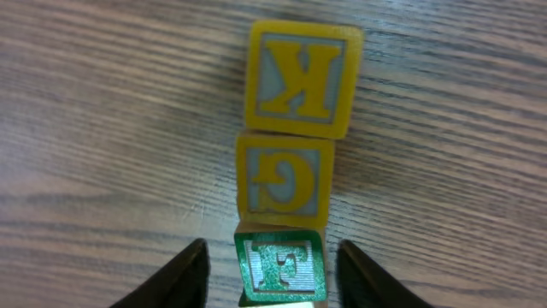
<question>Which direction, up or down in its own view, must the hand go to point right at the yellow block located at 304,54?</question>
<answer>Up</answer>
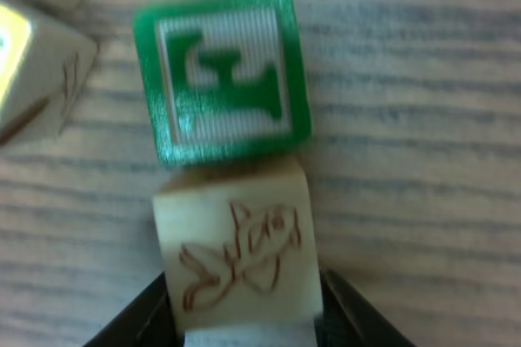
<question>Which direction, up or down in its own view, must the hand go to point right at the green-faced block located at 219,45?</question>
<answer>Up</answer>
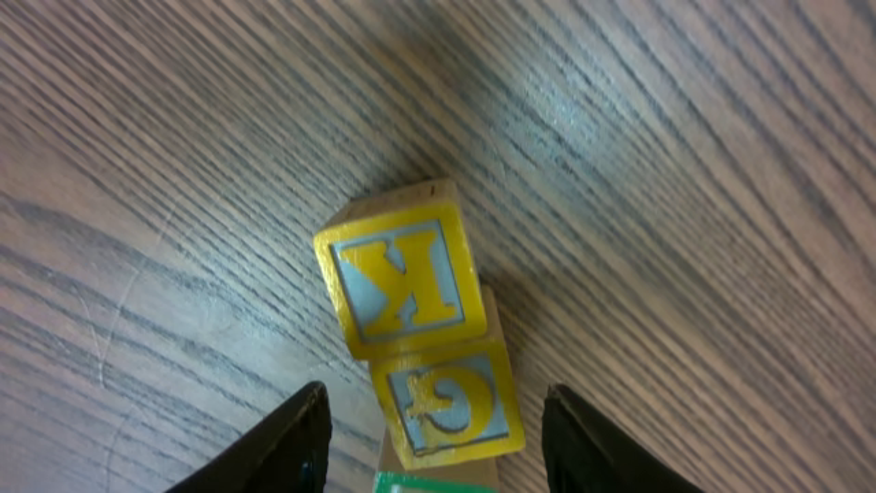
<question>Which direction, up or down in its own view, must the hand go to point right at the yellow block located at 390,245?</question>
<answer>Up</answer>
